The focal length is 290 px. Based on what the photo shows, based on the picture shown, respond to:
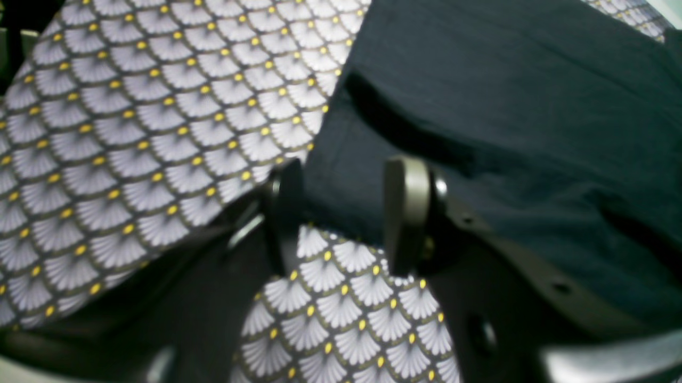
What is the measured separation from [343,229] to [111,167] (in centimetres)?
16.9

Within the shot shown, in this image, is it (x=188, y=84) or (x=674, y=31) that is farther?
(x=674, y=31)

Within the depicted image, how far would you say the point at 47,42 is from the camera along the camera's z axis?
0.698 feet

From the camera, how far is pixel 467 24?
307 mm

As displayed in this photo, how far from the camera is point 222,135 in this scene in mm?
223

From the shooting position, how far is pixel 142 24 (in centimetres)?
23.4

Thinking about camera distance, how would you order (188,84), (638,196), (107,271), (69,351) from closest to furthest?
(69,351) → (107,271) → (188,84) → (638,196)

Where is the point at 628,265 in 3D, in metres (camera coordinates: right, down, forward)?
(0.256, 0.064, 0.258)

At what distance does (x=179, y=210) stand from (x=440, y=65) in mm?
263

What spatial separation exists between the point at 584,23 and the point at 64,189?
21.81 inches

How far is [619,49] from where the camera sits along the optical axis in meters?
0.356

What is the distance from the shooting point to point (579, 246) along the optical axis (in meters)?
0.250

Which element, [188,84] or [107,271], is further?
[188,84]

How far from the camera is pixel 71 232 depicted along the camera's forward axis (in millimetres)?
186

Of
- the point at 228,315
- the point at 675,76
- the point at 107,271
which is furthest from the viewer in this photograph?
the point at 675,76

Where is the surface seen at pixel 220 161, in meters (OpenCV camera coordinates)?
(-0.095, -0.024, 0.217)

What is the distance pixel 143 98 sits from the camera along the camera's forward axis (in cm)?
21.8

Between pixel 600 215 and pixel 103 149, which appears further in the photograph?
pixel 600 215

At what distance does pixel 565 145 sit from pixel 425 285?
21.1cm

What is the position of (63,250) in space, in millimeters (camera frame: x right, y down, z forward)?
(-182, 36, 183)

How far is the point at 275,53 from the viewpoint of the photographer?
25.1 centimetres

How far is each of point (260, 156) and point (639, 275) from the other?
0.349 metres
